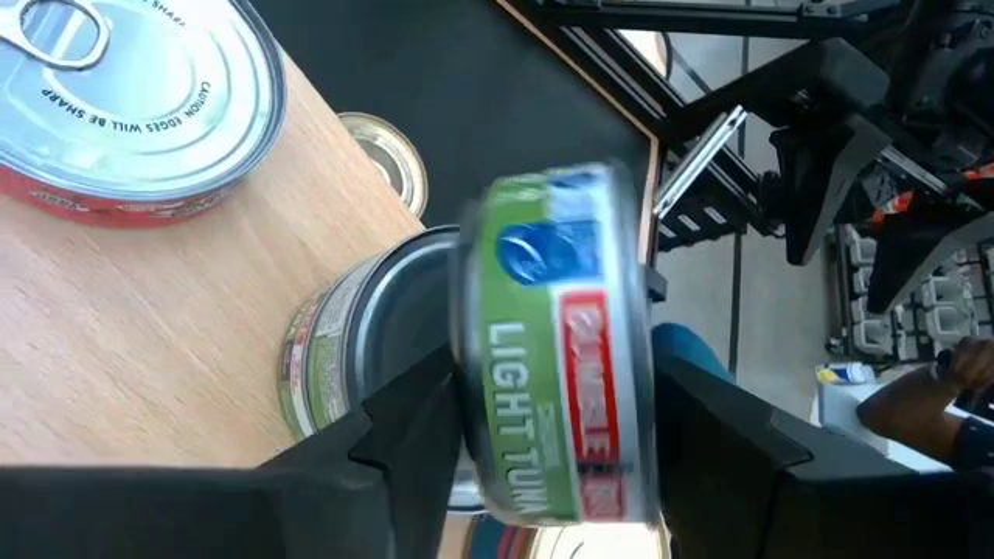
Q1. Is the red-labelled tin at (123, 93) located on the left relative to the gripper in this image? Reply YES or NO.
A1. YES.

Q2. What lateral offset do the fingertips have to make up to be aligned with the green-labelled tin at (319, 365)? Roughly is fine. Tell me briefly.
A2. 64 millimetres to the left or so.

Q3. Would a 20 millimetres advance of the TCP along its approach vector fall short of the green-labelled tin at (319, 365)? Reply YES or NO.
A3. YES.

Q4. In the hand cam, gripper up or down to aim squarely at the red-labelled tin at (123, 93)? Tell me briefly.
A4. Needs to go up.

Q5. How far does the arm still need to advance before the fingertips are even with the red-labelled tin at (123, 93)? Roughly is fine. Tell me briefly.
A5. The red-labelled tin at (123, 93): 52 millimetres.

